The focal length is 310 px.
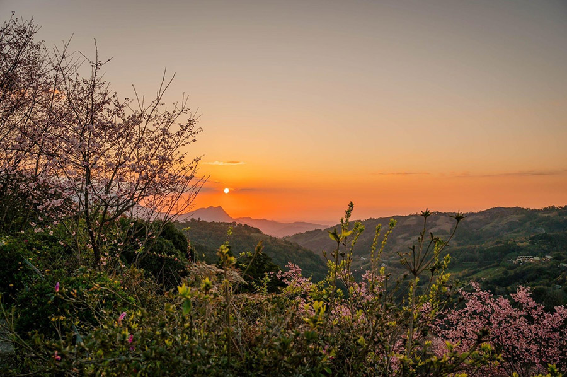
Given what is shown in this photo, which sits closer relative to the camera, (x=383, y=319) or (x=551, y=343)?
(x=383, y=319)

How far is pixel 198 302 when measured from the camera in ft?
7.16

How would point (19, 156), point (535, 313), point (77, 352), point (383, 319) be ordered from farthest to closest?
point (535, 313)
point (19, 156)
point (383, 319)
point (77, 352)

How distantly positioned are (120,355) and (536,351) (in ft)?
44.6

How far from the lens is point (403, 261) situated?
2.42 metres

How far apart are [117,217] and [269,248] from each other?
97.4 ft

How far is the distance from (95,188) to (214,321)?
5.45 meters

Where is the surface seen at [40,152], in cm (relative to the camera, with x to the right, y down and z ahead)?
(-552, -81, 708)

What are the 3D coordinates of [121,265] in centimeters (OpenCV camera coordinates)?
(-342, 162, 662)

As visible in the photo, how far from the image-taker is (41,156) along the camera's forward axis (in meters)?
8.34

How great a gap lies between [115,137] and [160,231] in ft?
7.10

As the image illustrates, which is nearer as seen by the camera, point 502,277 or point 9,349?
point 9,349

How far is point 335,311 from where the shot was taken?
286 cm

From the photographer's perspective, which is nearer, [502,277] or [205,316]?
[205,316]

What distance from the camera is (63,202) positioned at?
290 inches

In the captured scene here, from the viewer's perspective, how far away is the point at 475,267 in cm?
4184

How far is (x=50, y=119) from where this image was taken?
271 inches

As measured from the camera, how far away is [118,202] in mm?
6359

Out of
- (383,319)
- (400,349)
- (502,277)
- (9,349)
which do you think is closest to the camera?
(383,319)

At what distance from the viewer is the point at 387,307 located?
2053 mm

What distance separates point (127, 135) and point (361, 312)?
19.8 feet

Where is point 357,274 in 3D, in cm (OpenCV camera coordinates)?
(1124, 1306, 4744)

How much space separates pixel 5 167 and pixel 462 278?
39.3 m
